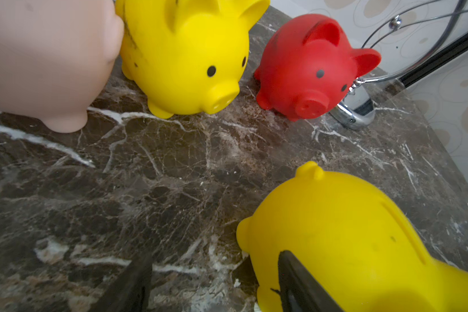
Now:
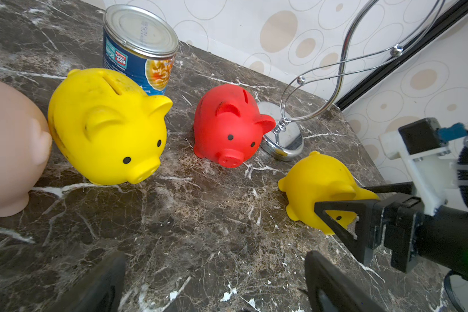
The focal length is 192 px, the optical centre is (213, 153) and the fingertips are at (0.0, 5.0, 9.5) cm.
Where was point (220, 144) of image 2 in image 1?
[304, 84]
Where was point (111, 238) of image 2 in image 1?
[176, 178]
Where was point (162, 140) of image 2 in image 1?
[246, 58]
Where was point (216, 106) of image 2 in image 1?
[305, 32]
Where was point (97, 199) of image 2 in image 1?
[159, 133]
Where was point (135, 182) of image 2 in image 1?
[206, 114]
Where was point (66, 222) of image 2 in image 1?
[127, 151]
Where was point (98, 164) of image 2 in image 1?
[177, 72]
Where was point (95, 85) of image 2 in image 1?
out of view
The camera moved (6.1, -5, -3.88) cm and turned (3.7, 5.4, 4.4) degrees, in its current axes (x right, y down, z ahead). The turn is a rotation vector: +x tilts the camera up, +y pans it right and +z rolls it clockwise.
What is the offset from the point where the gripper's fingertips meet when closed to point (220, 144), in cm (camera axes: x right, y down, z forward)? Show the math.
Match in image 1: (304, 84)
Lens distortion: small
Corrected for the turn = (304, 84) rotated by (-3.7, -5.4, -4.4) degrees = (276, 94)
Shift in x = 276 - 220 = 56 px
Pixels from centre = 276 - 213 = 63 px
Depth = (focal length * move right - pixels from centre * move ahead) / shift = (192 * 6.1 - 63 * (-3.88)) / 56 = (1171.2 - (-244.44)) / 56 = 1415.64 / 56 = 25.3 cm
Right of the camera = (x - centre x) * depth / focal length = (220 - 213) * 25.3 / 192 = 0.9 cm
Down from the camera = (y - centre y) * depth / focal length = (144 - 153) * 25.3 / 192 = -1.2 cm
Offset = (right, down, depth) - fingertips = (0.9, -1.2, 25.3) - (0.0, 5.0, 9.5) = (0.9, -6.2, 15.8) cm
Between the fingers? no
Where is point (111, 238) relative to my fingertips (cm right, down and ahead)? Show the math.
Match in image 1: (176, 178)
Lens distortion: small
Corrected for the turn = (176, 178) rotated by (-3.7, -5.4, -4.4) degrees = (159, 195)
Shift in x = 159 - 111 = 48 px
Pixels from centre = 159 - 213 = -54 px
Depth = (focal length * move right - pixels from centre * move ahead) / shift = (192 * 6.1 - (-54) * (-3.88)) / 48 = (1171.2 - 209.52) / 48 = 961.68 / 48 = 20.0 cm
Right of the camera ~ -10.6 cm
Down from the camera ~ 8.3 cm
Offset = (right, down, depth) - fingertips = (-10.6, 8.3, 20.0) - (0.0, 5.0, 9.5) = (-10.6, 3.3, 10.5) cm
Between the fingers? no
